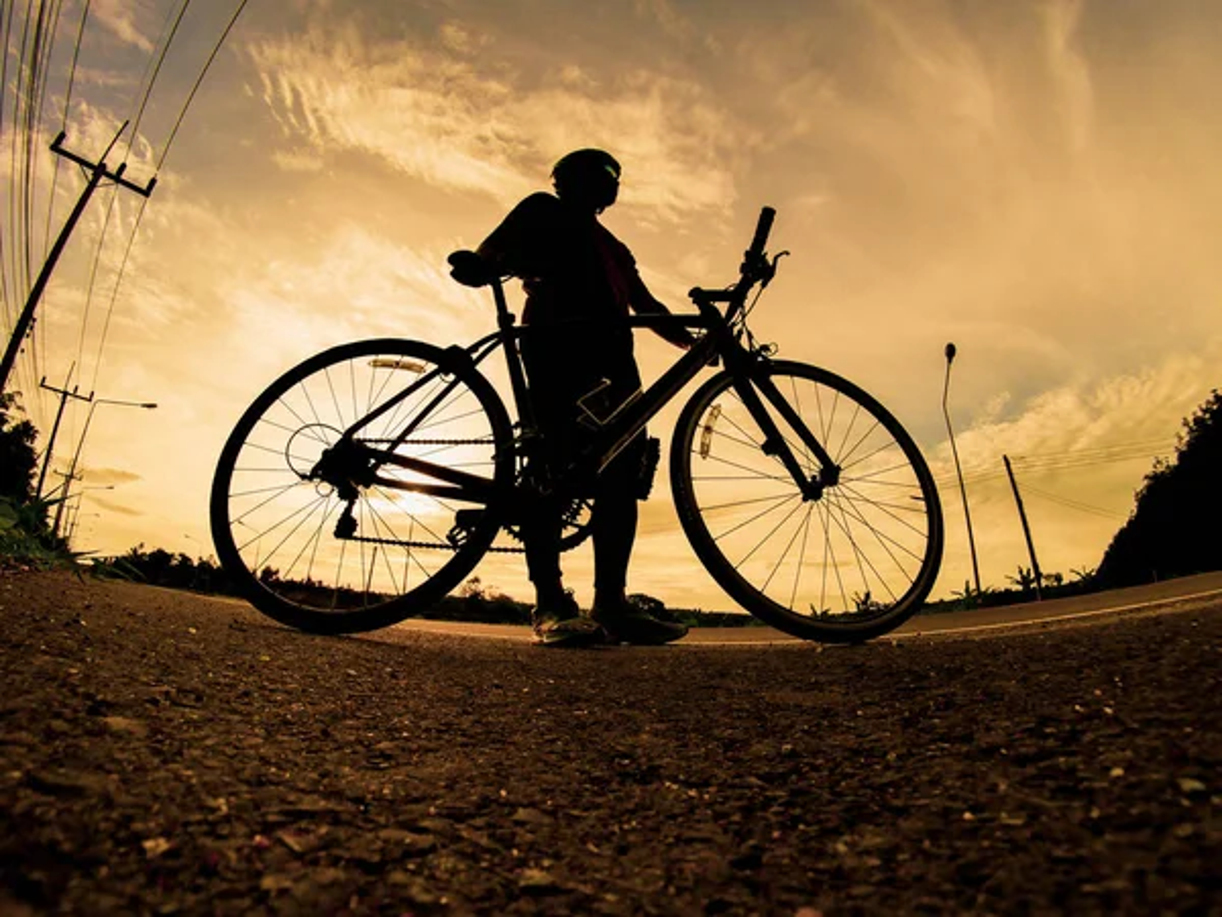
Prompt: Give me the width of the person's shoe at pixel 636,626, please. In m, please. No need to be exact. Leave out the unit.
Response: 0.1

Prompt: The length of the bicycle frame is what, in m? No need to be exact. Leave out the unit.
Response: 1.1

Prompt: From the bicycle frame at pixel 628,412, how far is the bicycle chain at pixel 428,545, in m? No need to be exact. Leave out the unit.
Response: 0.6

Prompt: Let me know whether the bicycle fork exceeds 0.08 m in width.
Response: yes

